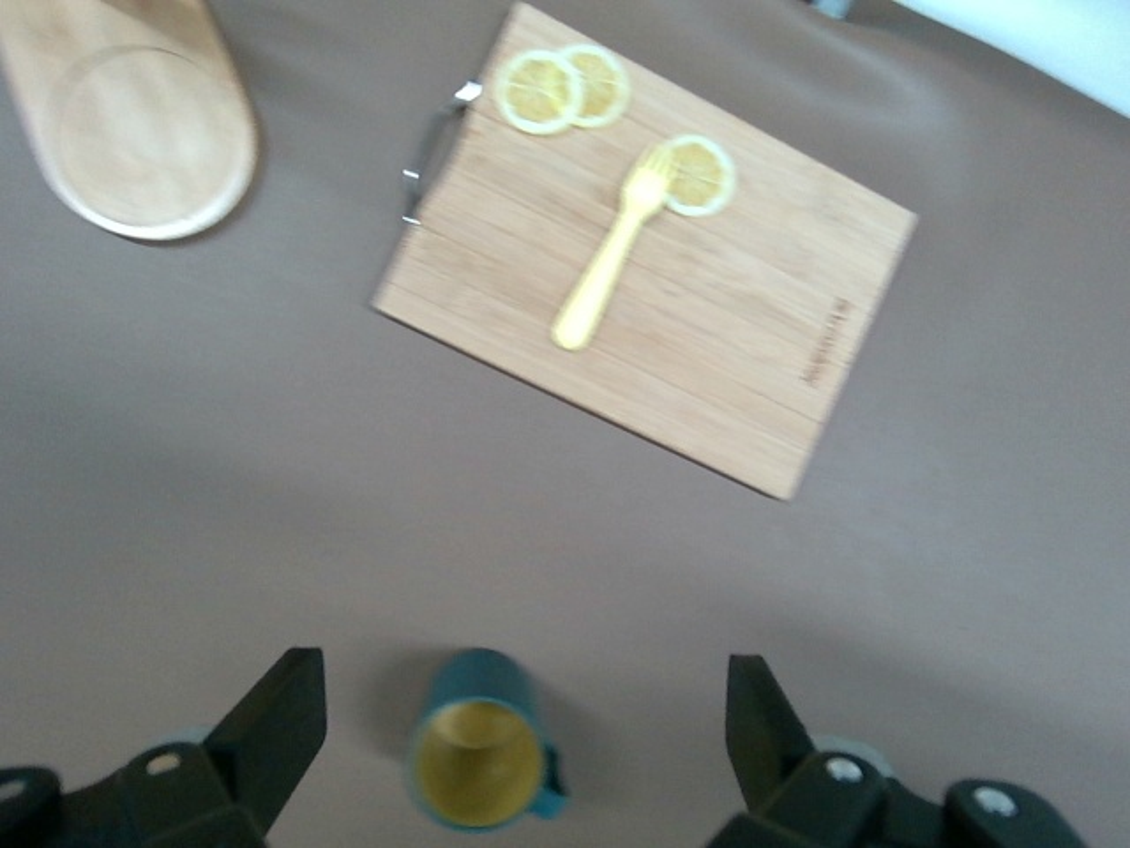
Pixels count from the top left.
[request] what's the camera-frame offset from the bamboo cutting board at [719, 354] to the cup at [481, 755] (left/right, up/down, forward/back)?
[reply] 17.0 cm to the left, 28.0 cm down and 2.8 cm back
[request] For the handle at [578, 318] to reach the location of the bamboo cutting board at [719, 354], what distances along the camera's left/right, up/down and forward/back are needed?
[reply] 10.3 cm to the right, 2.3 cm down and 1.8 cm forward
[request] Is the bamboo cutting board at [719, 354] wider than a width of 70 cm? (Y/N)
[reply] N
